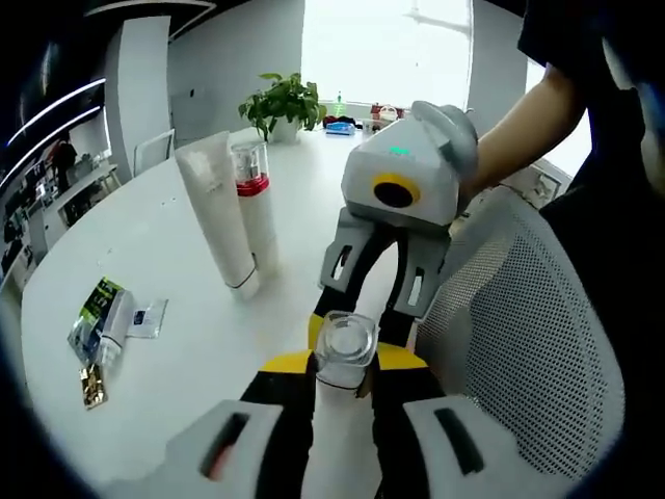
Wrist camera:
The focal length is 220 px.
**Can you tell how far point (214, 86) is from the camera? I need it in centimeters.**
Approximately 202.3cm.

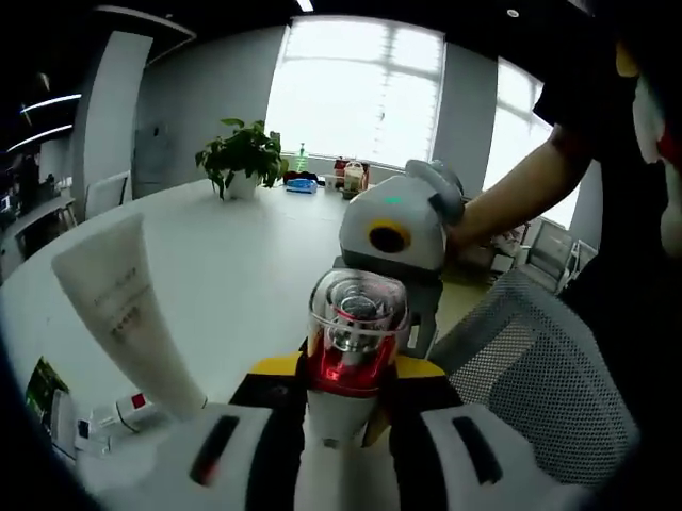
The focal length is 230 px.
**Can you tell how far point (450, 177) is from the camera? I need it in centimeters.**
Approximately 13.5cm.

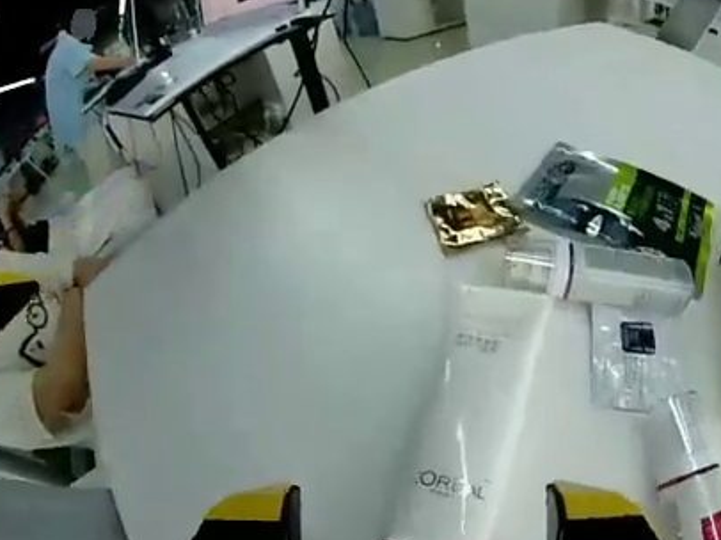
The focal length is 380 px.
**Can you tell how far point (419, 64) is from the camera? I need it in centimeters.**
Approximately 255.8cm.

